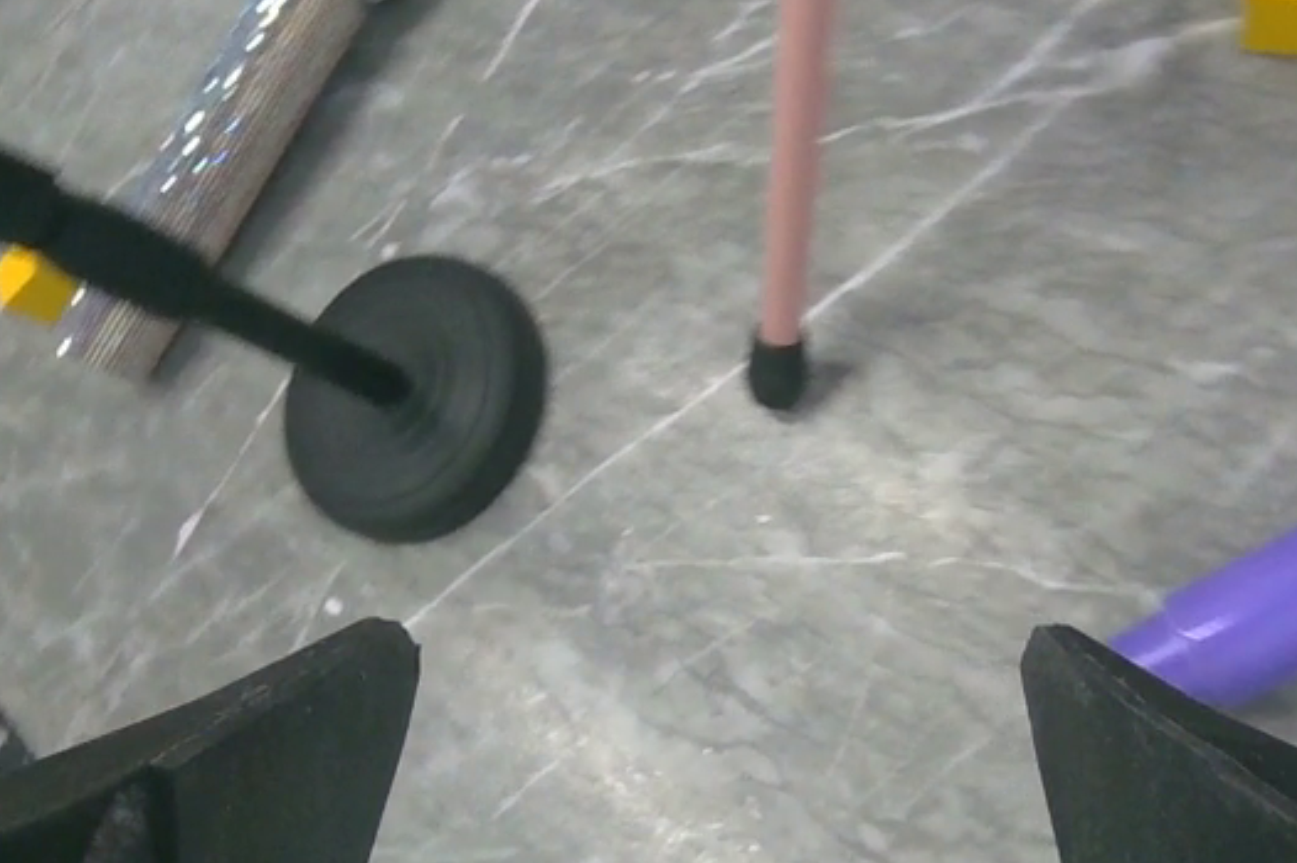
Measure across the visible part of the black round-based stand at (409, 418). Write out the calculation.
Actual size ≈ 10.4 cm
Opposite edges: (362, 533), (473, 266)
Apparent size = sqrt((473 - 362)^2 + (533 - 266)^2) = 289 px
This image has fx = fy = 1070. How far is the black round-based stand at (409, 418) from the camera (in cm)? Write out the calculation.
Distance from the camera = focal length * actual size / apparent size = 1070 * 10.4 / 289 = 38.5 cm
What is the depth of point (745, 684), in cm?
32.8
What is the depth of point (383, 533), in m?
0.384
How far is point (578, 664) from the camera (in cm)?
35.1
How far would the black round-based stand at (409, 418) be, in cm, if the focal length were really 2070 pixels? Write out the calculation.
Distance from the camera = focal length * actual size / apparent size = 2070 * 10.4 / 289 = 74.5 cm
